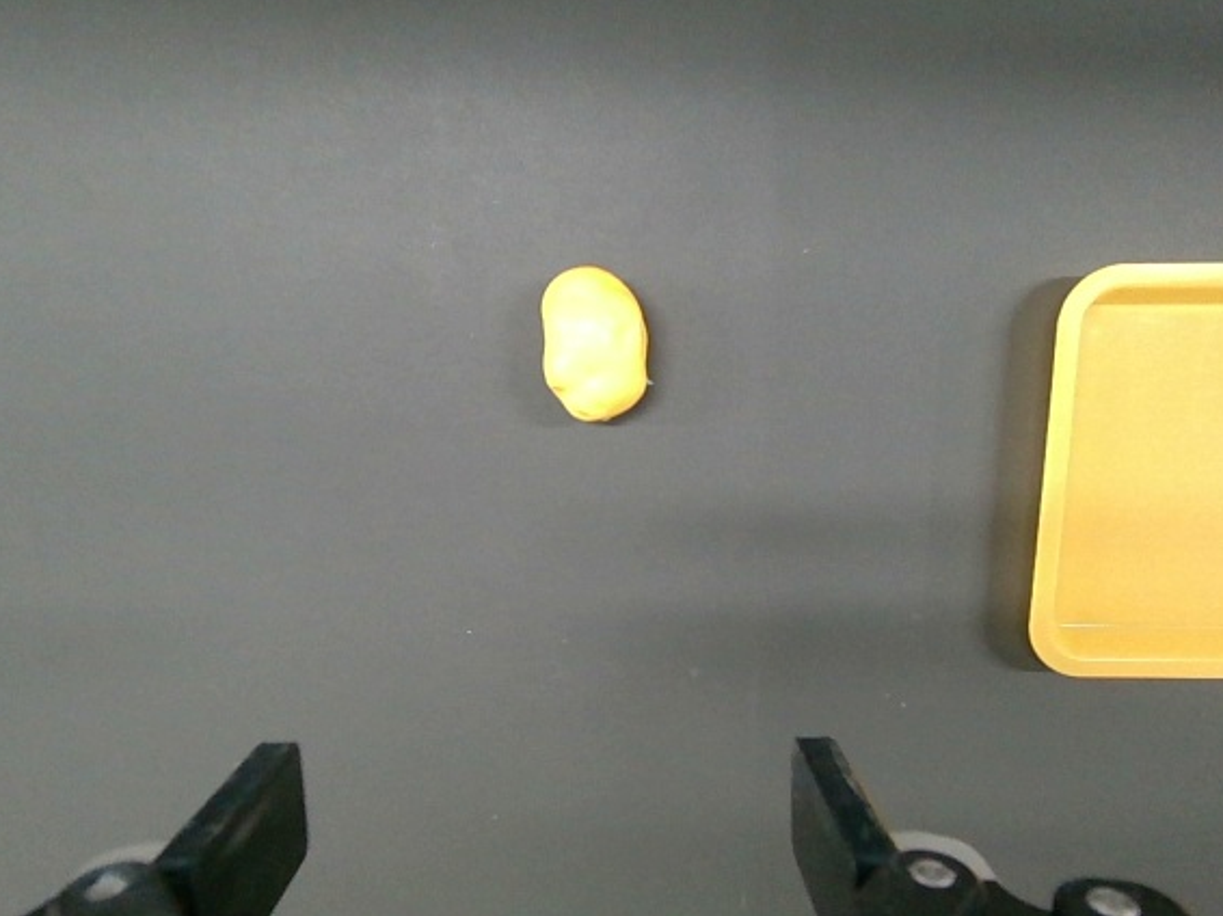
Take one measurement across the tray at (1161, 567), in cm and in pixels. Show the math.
Physical size ≈ 26.1 cm
Opposite edges: (1159, 266), (1159, 675)
Size in the image = 675 - 266 = 409 px
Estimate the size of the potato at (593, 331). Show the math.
Physical size ≈ 9.4 cm
Opposite edges: (591, 266), (598, 419)
Size in the image = √((598 - 591)² + (419 - 266)²) = 153 px
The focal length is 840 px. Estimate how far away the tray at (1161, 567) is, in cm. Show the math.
Depth = focal length × physical size / size in the image = 840 × 26.1 / 409 = 53.6 cm
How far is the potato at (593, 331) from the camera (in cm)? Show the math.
Depth = focal length × physical size / size in the image = 840 × 9.4 / 153 = 51.6 cm
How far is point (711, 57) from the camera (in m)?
0.512
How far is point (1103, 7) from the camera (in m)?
0.495
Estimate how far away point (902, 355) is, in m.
0.540
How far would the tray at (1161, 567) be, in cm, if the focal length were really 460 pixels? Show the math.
Depth = focal length × physical size / size in the image = 460 × 26.1 / 409 = 29.4 cm
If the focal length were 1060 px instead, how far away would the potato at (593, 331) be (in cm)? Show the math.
Depth = focal length × physical size / size in the image = 1060 × 9.4 / 153 = 65.1 cm
